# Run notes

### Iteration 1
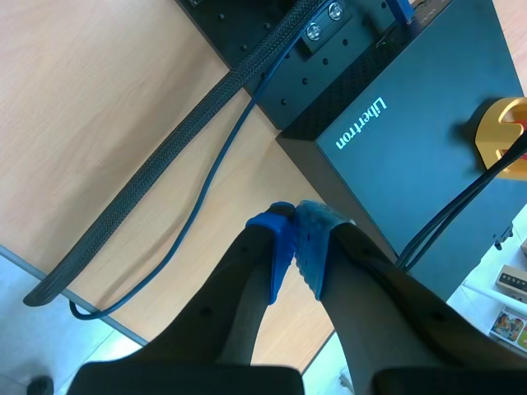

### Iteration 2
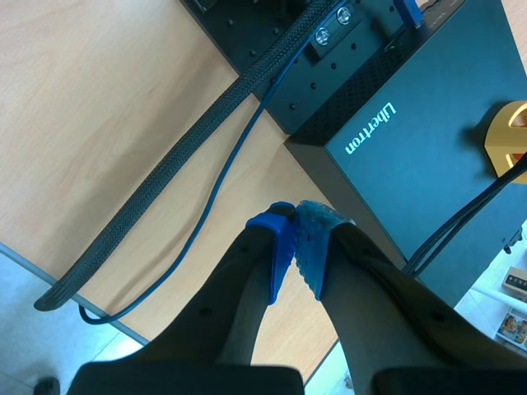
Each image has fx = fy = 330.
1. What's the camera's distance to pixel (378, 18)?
32.8 centimeters
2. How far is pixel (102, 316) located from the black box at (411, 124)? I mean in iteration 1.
32.7 centimeters
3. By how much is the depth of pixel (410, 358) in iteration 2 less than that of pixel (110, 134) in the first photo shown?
20.2 centimeters
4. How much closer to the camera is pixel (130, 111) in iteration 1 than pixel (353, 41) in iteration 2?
5.2 centimeters
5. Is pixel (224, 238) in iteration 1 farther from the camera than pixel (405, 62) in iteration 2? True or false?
True
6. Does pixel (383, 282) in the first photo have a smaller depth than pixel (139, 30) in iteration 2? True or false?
True
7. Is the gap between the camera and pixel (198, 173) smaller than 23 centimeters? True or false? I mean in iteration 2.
False
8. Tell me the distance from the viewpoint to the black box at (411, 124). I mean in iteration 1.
28.8 centimeters
